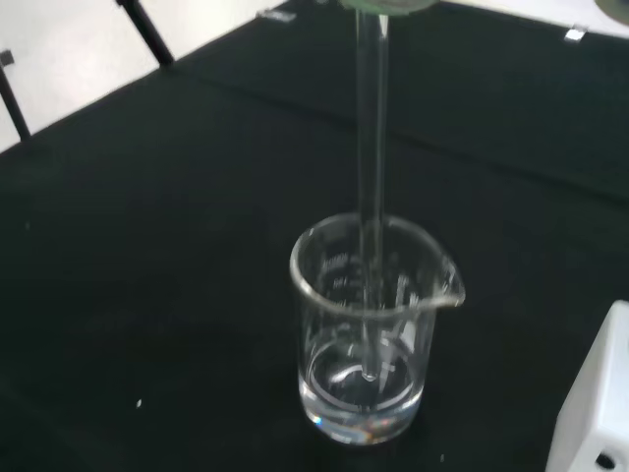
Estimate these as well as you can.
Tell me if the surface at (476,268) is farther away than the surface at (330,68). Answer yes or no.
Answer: No.
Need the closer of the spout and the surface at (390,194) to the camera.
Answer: spout
